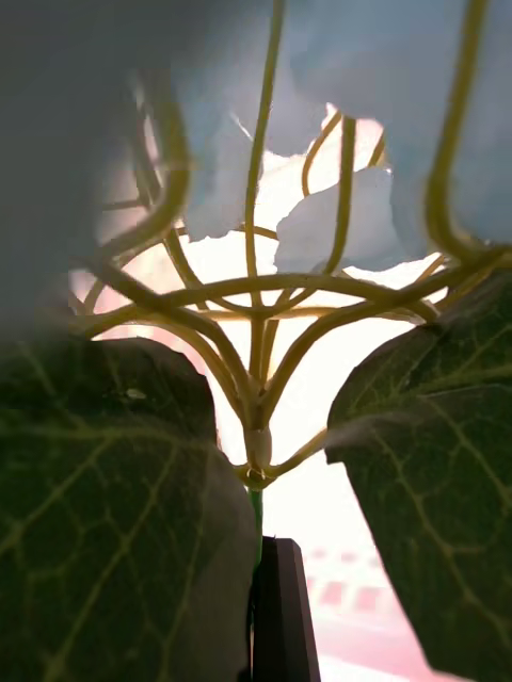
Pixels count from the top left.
Quick check: how far is point column 315, row 489 from point column 331, row 556, in metres? No need to be exact.
Straight-line distance, point column 315, row 489 to point column 331, row 556: 0.06 m.
What's the z-distance of point column 340, row 651 from the camera, in metres? No need to be exact.
The camera depth at point column 340, row 651 is 0.39 m.
Work out how far point column 361, row 535 is from point column 340, row 651. (in metres) No need to be exact.
A straight line from point column 361, row 535 to point column 340, row 651 would be 0.14 m long.
Depth estimate for point column 331, row 556, please. (in metres) No need to be exact.
Judging by eye, point column 331, row 556 is 0.37 m from the camera.
depth from camera for point column 315, row 489
(in metres) No need to be exact.
The distance between the lens and point column 315, row 489 is 0.37 m.
How far back from the lens is point column 361, row 535, in metres? No need to be exact.
The z-distance from the camera to point column 361, row 535 is 0.35 m.
